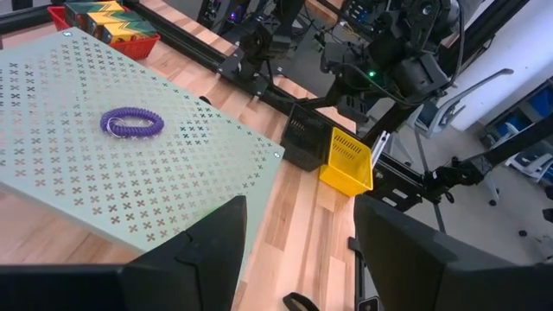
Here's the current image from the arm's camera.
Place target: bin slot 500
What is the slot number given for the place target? 500
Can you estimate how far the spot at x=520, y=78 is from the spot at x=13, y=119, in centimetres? 451.1 centimeters
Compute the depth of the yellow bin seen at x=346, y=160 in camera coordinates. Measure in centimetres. 71.0 centimeters
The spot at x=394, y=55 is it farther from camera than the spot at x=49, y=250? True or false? true
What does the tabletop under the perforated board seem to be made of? Wood
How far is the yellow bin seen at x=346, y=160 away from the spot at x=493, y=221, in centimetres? 311.7 centimeters
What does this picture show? A tilted view of a wooden workbench with a perforated light-coloured board, a purple coil, some small bins and black robotic equipment, with chairs in the background.
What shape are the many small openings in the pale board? Round
